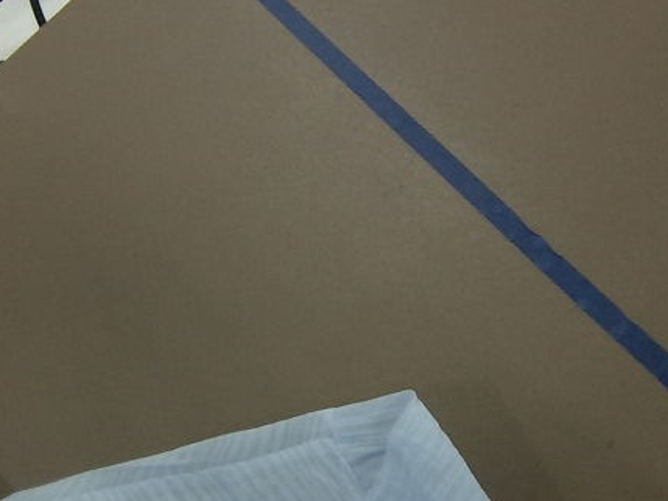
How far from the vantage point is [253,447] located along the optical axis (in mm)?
288

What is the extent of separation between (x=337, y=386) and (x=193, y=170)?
5.02 inches

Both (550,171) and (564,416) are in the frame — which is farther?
(550,171)

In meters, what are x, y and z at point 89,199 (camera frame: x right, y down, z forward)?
(-0.119, -0.025, 0.360)

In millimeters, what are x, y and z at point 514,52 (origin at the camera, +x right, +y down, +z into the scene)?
(80, -88, 315)

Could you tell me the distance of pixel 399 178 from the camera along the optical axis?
31.3 centimetres

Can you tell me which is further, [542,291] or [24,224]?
[24,224]

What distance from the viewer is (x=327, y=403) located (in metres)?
0.291

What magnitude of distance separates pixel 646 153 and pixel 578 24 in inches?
2.70

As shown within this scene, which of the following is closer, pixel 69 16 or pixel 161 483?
pixel 161 483

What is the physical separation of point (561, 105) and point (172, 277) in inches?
7.39

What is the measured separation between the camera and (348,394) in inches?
11.41

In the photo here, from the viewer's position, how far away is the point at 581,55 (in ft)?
1.002

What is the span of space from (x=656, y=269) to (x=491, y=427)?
3.44 inches

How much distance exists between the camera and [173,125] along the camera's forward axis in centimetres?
35.9

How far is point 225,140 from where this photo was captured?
34.7 centimetres

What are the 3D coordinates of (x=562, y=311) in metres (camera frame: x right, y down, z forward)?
(0.089, 0.024, 0.274)

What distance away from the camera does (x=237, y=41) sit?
0.364 meters

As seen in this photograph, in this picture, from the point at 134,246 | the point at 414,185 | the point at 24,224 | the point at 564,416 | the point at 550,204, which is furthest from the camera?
the point at 24,224

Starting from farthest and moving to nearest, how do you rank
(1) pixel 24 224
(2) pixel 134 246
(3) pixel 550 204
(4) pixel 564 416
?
(1) pixel 24 224
(2) pixel 134 246
(3) pixel 550 204
(4) pixel 564 416

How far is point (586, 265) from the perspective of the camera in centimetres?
27.7

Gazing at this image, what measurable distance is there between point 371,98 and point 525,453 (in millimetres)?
169

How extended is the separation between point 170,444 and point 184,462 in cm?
1.3
